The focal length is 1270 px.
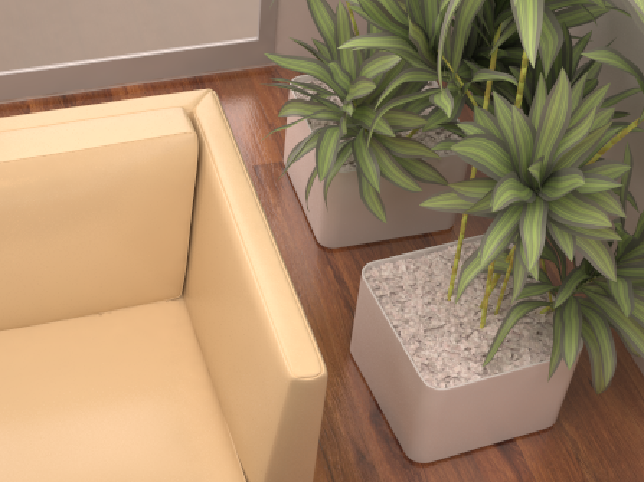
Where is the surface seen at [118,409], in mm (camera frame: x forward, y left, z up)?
(2707, 437, -363)

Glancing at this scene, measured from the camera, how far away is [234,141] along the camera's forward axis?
2.78 meters

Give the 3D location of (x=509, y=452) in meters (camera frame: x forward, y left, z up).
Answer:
(3.24, -0.47, -0.53)

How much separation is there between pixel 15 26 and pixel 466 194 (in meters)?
1.85

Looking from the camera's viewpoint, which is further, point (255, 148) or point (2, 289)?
point (255, 148)

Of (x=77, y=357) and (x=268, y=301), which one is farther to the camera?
(x=77, y=357)

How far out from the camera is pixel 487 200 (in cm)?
246

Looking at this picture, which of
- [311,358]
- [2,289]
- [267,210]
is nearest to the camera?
[311,358]

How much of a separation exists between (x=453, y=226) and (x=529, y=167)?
1.48m

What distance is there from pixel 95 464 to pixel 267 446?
0.37m

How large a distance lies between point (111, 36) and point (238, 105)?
46cm

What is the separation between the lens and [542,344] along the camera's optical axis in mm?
3120

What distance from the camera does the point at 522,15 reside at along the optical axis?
6.63 feet

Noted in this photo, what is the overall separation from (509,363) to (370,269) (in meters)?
0.43

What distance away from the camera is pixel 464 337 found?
3128 millimetres

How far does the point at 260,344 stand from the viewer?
2.47 meters

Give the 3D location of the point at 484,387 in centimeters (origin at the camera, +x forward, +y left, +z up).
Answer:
(303, -38, -35)

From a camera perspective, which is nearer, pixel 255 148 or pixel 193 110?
pixel 193 110

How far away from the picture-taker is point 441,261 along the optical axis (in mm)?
3283

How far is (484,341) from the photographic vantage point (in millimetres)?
3107

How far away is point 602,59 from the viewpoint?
2.22 metres

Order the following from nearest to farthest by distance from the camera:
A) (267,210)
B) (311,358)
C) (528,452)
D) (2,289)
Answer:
(311,358), (2,289), (528,452), (267,210)

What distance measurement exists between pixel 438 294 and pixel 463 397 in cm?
30
